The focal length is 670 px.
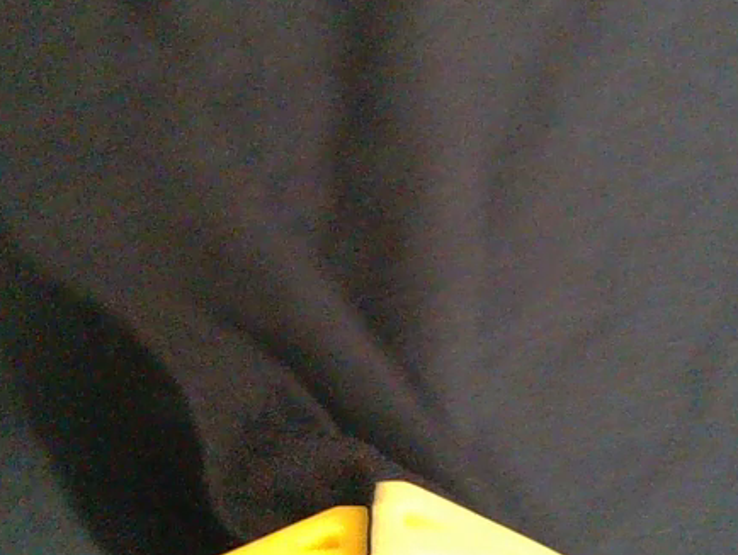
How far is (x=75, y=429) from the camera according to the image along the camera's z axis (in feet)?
0.417

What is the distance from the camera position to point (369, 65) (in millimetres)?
133

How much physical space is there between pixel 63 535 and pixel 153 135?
80 millimetres

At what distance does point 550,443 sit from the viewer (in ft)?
0.536

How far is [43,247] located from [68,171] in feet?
0.046

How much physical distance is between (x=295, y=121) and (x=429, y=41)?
0.034m

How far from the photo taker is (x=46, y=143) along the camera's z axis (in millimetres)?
114

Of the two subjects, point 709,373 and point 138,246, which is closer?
point 138,246

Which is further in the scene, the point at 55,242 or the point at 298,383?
the point at 298,383

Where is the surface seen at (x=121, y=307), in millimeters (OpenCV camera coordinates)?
(-46, 6, 123)

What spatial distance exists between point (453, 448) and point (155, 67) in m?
0.101

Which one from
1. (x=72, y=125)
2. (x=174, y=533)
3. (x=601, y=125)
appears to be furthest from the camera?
(x=601, y=125)

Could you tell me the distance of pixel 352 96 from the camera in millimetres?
133

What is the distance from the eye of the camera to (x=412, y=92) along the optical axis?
0.451ft

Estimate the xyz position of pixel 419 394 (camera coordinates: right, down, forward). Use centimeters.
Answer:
(1.1, 2.6, 14.8)

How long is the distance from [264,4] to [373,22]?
0.87 inches

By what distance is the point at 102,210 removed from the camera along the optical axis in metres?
0.118

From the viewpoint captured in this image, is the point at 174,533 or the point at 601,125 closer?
the point at 174,533

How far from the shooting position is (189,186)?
123 millimetres

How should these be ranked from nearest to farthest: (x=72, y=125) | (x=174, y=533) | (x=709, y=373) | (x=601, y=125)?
(x=72, y=125) < (x=174, y=533) < (x=601, y=125) < (x=709, y=373)

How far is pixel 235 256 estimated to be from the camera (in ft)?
0.421

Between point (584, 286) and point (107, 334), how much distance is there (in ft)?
0.351

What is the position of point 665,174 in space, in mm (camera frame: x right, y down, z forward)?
(73, -25, 166)
